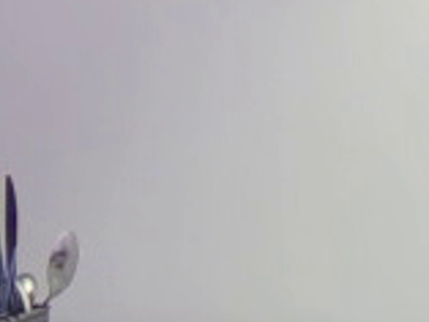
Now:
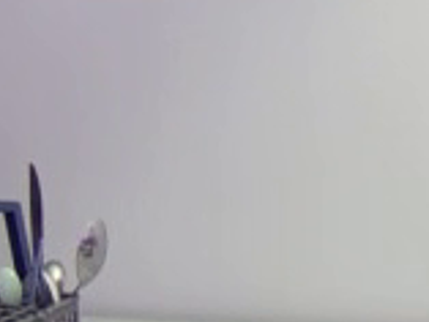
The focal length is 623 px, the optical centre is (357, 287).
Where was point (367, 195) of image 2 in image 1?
[328, 218]
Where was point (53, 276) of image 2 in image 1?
[25, 288]
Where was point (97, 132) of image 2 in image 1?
[68, 157]
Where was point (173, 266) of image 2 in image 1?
[140, 289]
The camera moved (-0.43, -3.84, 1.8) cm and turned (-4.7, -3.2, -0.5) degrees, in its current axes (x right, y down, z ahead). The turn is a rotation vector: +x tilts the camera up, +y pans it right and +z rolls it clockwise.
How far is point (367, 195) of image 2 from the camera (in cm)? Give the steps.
Same point in image 1: (328, 218)
Lens distortion: small
Corrected for the turn = (328, 218) rotated by (4.7, 3.2, 0.5) degrees = (364, 166)
Disparity in y = 166 - 195 = -29 px
Pixels from centre = 166 - 287 = -121 px
Depth = (focal length × move down - pixels from centre × move ahead) / disparity = (623 × (-3.84) - (-121) × 1.8) / (-29) = (-2392.32 - (-217.8)) / (-29) = -2174.52 / (-29) = 75.0 cm
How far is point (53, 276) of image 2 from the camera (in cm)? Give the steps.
Same point in image 1: (25, 288)
Lens distortion: too large to triangulate
Depth by eye ≈ 52.1 cm
